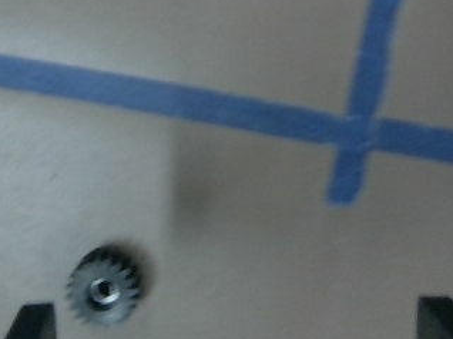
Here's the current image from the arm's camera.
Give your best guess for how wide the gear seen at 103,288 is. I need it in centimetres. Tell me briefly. The span of the gear seen at 103,288 from edge to edge is 2.1 cm.
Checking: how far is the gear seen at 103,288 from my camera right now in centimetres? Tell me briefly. The gear seen at 103,288 is at a depth of 19.8 cm.
